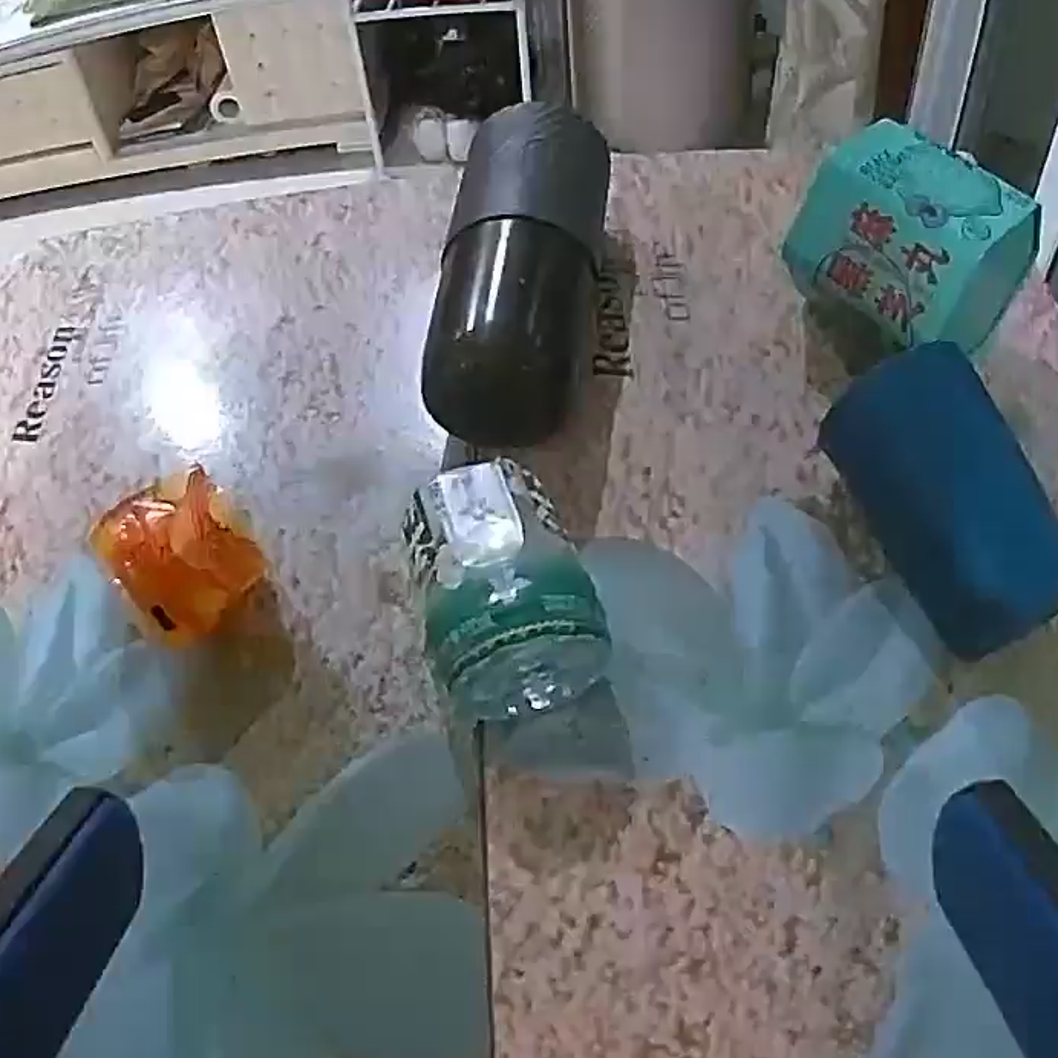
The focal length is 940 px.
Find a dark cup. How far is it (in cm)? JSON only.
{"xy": [516, 279], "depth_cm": 40.1}
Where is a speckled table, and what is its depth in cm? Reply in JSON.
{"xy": [692, 1014], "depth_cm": 29.4}
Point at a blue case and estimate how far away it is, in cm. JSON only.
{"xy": [953, 501], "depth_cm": 33.8}
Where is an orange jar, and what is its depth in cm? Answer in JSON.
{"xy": [182, 577], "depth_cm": 34.3}
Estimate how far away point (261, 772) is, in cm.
35.4
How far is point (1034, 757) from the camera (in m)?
0.34
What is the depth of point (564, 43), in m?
1.66
